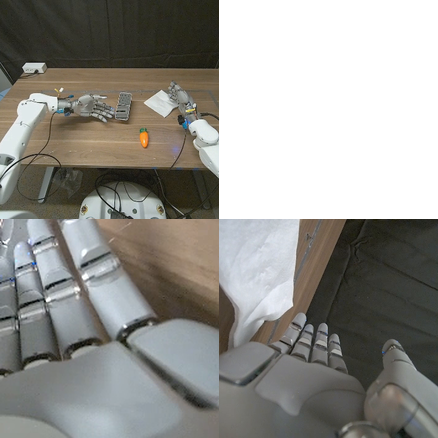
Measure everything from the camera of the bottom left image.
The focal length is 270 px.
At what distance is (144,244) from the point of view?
18.7cm

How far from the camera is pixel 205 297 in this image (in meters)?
0.165

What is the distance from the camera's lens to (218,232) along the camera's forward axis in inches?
6.11

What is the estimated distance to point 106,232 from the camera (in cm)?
21.0

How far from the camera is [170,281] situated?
0.178 m

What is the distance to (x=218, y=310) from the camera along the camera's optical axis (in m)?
0.162

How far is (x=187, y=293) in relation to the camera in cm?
17.2

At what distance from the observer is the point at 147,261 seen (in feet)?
0.614

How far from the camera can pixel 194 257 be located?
0.543ft

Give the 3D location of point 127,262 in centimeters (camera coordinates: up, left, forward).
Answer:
(4.0, -1.1, 19.9)

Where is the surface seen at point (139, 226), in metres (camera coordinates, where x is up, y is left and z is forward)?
(0.058, -0.017, 0.189)
